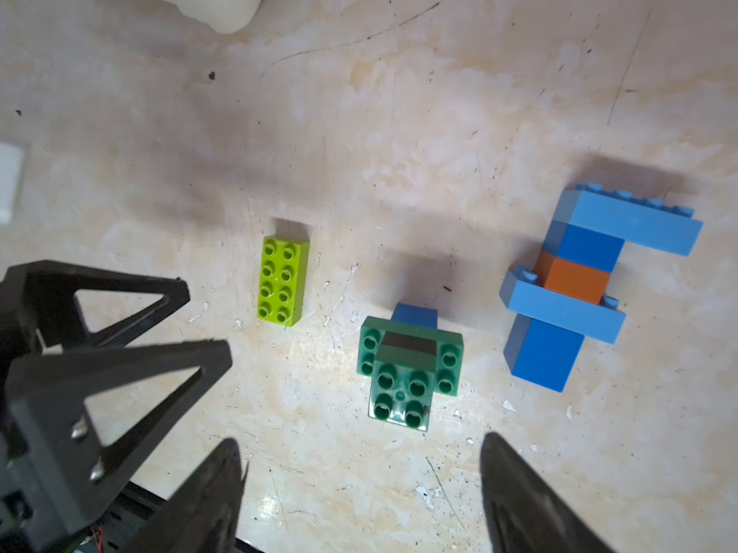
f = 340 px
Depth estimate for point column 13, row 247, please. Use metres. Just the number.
0.344
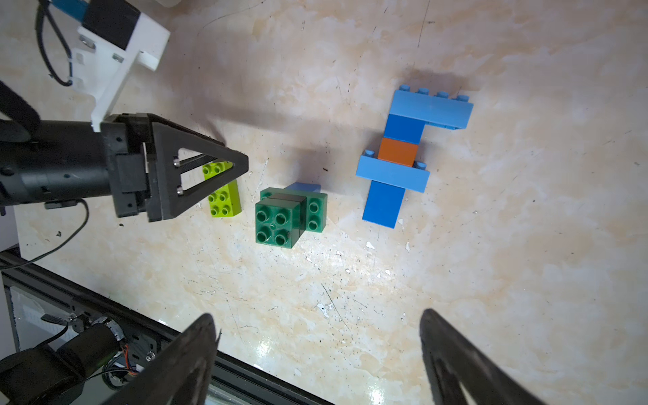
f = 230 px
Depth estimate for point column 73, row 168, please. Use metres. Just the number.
0.164
